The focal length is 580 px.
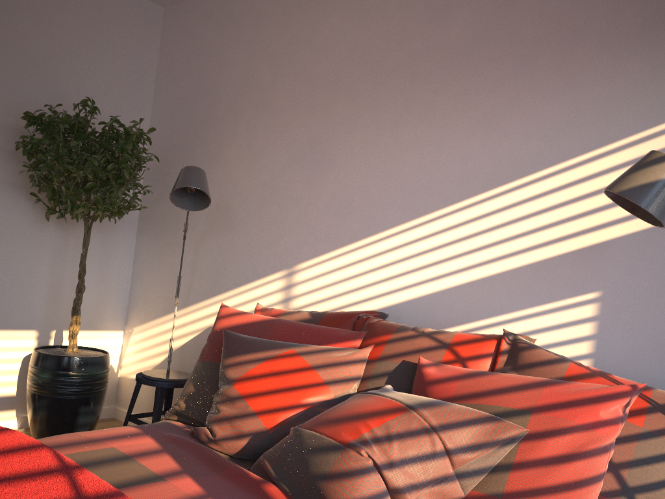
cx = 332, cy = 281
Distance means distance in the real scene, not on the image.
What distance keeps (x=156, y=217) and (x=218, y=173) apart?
0.66 meters

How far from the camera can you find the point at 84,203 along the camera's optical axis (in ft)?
10.5

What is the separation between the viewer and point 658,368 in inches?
79.7

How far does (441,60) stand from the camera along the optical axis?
2.66 meters

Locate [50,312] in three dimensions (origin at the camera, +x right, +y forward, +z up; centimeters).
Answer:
(-179, 365, -20)

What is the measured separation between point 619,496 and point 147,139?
2930 millimetres

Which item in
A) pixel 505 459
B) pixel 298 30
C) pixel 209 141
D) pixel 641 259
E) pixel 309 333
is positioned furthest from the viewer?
pixel 209 141

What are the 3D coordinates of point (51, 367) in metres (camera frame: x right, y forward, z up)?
(-1.56, 3.19, -0.48)

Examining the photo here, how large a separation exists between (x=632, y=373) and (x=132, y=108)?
136 inches

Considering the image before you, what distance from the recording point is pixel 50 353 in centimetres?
332

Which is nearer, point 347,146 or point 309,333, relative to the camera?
point 309,333

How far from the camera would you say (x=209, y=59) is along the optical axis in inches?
146

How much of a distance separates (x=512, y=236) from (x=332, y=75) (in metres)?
1.35

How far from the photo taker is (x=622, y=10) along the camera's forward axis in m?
2.19

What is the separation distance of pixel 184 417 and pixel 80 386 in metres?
1.20

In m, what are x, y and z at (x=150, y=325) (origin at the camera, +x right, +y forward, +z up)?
(-1.23, 3.88, -0.30)

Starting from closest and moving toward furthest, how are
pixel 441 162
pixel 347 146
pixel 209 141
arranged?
pixel 441 162 → pixel 347 146 → pixel 209 141

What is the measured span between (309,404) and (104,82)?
9.34 feet

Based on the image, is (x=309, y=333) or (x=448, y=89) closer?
(x=309, y=333)

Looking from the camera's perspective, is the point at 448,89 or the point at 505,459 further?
the point at 448,89

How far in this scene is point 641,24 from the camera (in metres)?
2.14

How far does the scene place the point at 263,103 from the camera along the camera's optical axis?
337 centimetres

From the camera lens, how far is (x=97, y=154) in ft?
11.0
